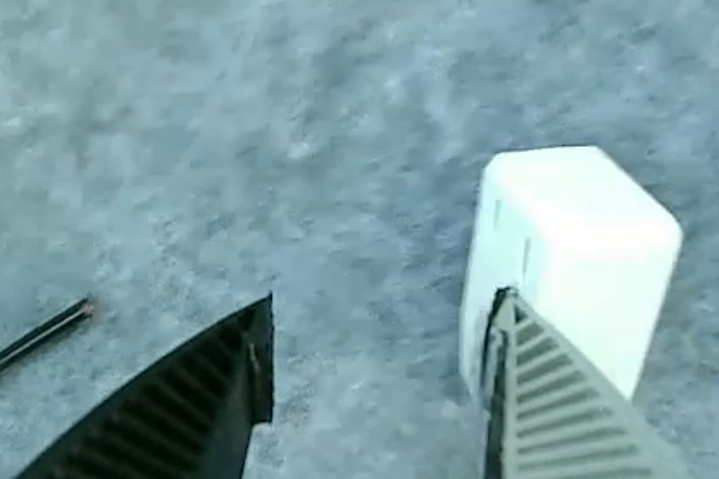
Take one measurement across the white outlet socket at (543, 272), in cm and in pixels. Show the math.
Actual span ≈ 3.4 cm
Edges: (467, 261), (666, 291)
Apparent span = sqrt((666 - 467)^2 + (291 - 261)^2) = 201 px
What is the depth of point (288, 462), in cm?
16.6
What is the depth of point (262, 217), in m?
0.146
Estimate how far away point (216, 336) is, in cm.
11.9
